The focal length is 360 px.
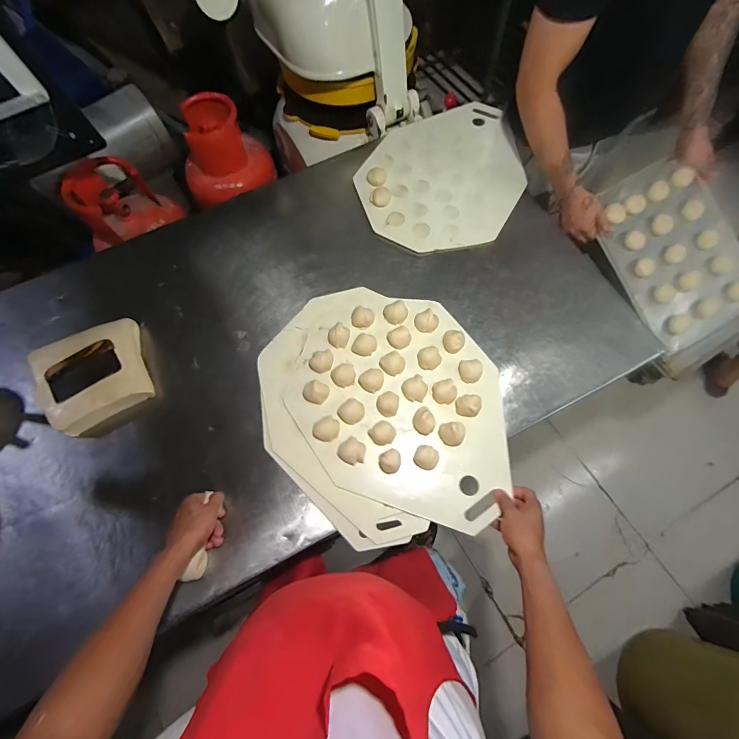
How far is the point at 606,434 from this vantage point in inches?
55.35

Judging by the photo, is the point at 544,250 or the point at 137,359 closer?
the point at 137,359

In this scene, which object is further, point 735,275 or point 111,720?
point 735,275

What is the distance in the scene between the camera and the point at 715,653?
3.175 ft

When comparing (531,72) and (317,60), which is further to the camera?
(317,60)

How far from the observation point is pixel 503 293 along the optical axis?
83.6 centimetres

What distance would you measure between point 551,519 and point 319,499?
43.83 inches

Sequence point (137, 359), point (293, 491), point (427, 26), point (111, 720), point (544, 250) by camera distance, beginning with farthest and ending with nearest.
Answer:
1. point (427, 26)
2. point (544, 250)
3. point (137, 359)
4. point (293, 491)
5. point (111, 720)

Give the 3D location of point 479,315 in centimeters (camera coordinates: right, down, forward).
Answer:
(25.0, -12.3, 81.0)

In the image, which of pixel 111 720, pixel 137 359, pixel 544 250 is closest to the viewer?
pixel 111 720

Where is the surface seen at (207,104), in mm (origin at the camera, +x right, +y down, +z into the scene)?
(-506, -825, 1111)

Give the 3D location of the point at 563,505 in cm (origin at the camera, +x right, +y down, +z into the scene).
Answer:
(75.5, 52.9, 138.7)

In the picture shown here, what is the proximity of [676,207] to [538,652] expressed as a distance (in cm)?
107.4

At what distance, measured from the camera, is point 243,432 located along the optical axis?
2.617 ft

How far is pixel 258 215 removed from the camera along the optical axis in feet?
3.49

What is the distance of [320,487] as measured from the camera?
2.243ft

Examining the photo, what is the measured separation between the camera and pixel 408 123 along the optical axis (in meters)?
1.03

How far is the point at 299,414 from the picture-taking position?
72.4cm

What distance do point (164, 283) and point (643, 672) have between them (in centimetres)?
179.6

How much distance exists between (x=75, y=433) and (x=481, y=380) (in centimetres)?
84.5

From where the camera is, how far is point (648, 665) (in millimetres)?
1110

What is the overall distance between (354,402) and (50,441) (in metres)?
0.65

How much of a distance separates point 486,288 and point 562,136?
1.165 ft
